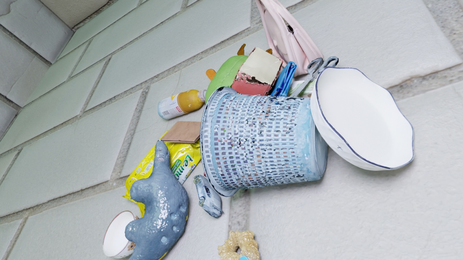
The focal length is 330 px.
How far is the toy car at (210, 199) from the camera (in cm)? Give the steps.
Edges: (193, 177), (222, 214)
Actual size ≈ 10.5 cm
Apparent size = √((222 − 193)² + (214 − 177)²) = 47 px
Distance = focal length × actual size ÷ apparent size = 330 × 10.5 ÷ 47 = 73.7 cm
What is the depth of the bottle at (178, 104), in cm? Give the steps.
Edges: (157, 111), (205, 95)
Actual size ≈ 15.9 cm
Apparent size = √((205 − 157)² + (111 − 95)²) = 51 px
Distance = focal length × actual size ÷ apparent size = 330 × 15.9 ÷ 51 = 102.9 cm
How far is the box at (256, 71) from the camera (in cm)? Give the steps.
Edges: (267, 50), (244, 94)
Actual size ≈ 11.7 cm
Apparent size = √((267 − 244)² + (94 − 50)²) = 50 px
Distance = focal length × actual size ÷ apparent size = 330 × 11.7 ÷ 50 = 77.2 cm
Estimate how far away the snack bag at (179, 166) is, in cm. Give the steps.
Edges: (199, 141), (140, 213)
Actual size ≈ 25.4 cm
Apparent size = √((199 − 140)² + (213 − 141)²) = 93 px
Distance = focal length × actual size ÷ apparent size = 330 × 25.4 ÷ 93 = 90.1 cm
